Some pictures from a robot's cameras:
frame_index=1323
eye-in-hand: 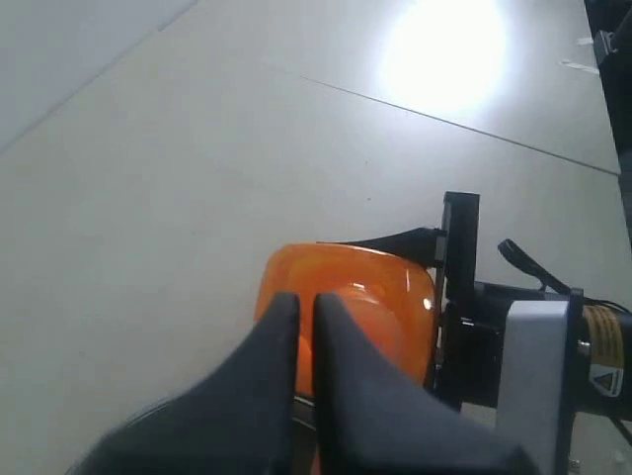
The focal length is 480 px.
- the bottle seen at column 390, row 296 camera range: 9.8in
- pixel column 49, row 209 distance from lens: 20.0in
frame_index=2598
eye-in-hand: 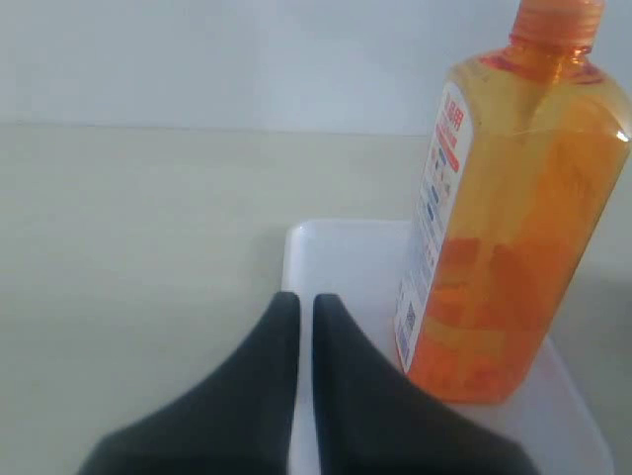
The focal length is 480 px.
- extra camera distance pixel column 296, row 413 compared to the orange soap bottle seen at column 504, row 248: 2.5in
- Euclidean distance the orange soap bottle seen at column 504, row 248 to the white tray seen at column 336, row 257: 8.7in
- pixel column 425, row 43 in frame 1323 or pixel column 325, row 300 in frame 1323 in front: pixel column 325, row 300 in frame 1323
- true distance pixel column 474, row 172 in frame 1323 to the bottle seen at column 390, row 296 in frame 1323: 17.0in
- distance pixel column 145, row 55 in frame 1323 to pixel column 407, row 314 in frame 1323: 25.1in
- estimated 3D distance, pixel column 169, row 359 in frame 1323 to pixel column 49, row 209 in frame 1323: 8.6in
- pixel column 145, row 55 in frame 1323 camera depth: 28.7in
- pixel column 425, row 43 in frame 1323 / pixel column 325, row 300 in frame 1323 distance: 32.9in
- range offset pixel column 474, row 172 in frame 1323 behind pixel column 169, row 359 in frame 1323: 8.6in
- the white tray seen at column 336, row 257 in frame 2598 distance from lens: 18.2in
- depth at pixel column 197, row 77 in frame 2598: 25.9in
